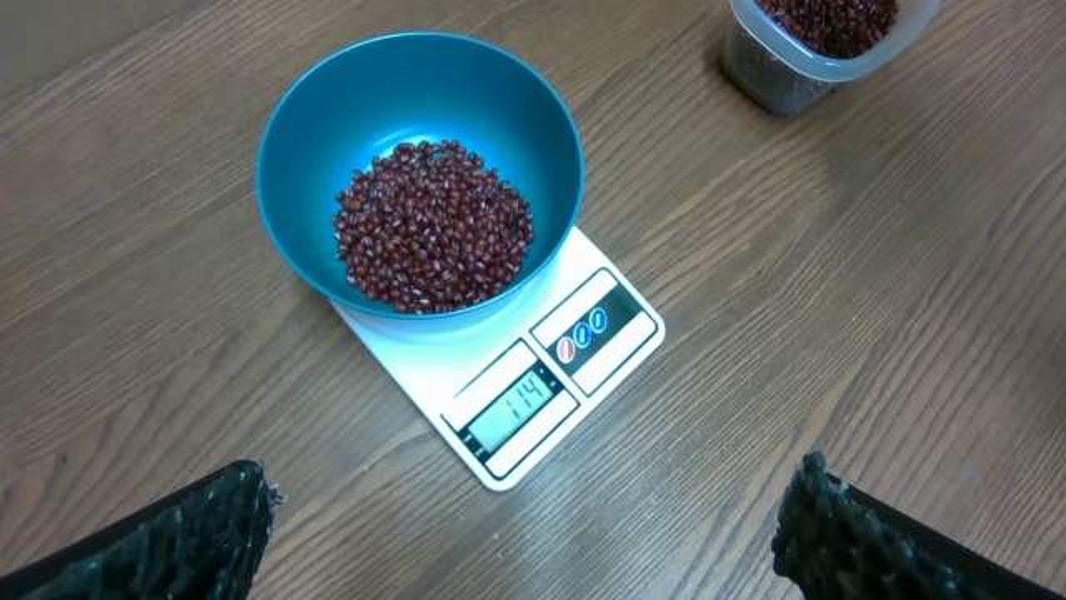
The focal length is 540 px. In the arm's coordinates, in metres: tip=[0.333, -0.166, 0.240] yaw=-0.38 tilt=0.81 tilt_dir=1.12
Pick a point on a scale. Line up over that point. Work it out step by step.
Scale: at (505, 369)
Spot straight below the gripper: (503, 496)
Offset right in the picture ~ -0.001 m
Offset up in the picture ~ 0.073 m
Picture right, in the arm's axes = (cos(yaw), sin(yaw)) = (cos(-0.38), sin(-0.38)) = (0.929, -0.371)
Picture up, in the arm's axes = (-sin(yaw), cos(yaw)) = (0.371, 0.929)
Move = offset right * picture right + offset up * picture up = -0.001 * (0.929, -0.371) + 0.073 * (0.371, 0.929) = (0.026, 0.068) m
Goal = tip + move = (0.333, -0.166) + (0.026, 0.068) = (0.359, -0.098) m
Distance to move = sqrt(0.026**2 + 0.068**2) = 0.073 m
Already lined up (within 0.02 m)? 0.073 >= 0.02, so no
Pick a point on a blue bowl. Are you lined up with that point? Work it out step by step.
Blue bowl: at (417, 85)
Spot straight below the gripper: (503, 496)
Offset right in the picture ~ -0.061 m
Offset up in the picture ~ 0.233 m
Picture right, in the arm's axes = (cos(yaw), sin(yaw)) = (cos(-0.38), sin(-0.38)) = (0.929, -0.371)
Picture up, in the arm's axes = (-sin(yaw), cos(yaw)) = (0.371, 0.929)
Move = offset right * picture right + offset up * picture up = -0.061 * (0.929, -0.371) + 0.233 * (0.371, 0.929) = (0.030, 0.239) m
Goal = tip + move = (0.333, -0.166) + (0.030, 0.239) = (0.363, 0.073) m
Distance to move = sqrt(0.030**2 + 0.239**2) = 0.241 m
Lined up (within 0.02 m)? 0.241 >= 0.02, so no
